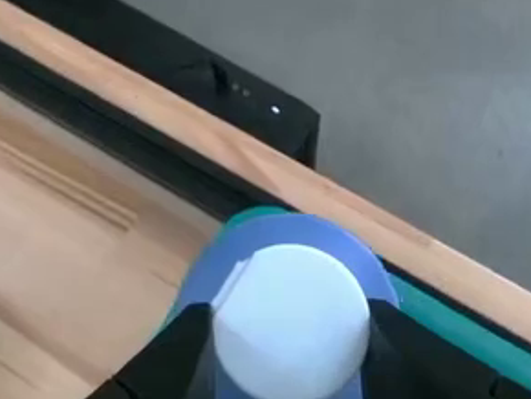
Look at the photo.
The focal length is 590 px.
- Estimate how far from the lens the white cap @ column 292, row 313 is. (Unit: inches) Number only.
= 3.8
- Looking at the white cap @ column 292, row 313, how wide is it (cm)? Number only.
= 2.6
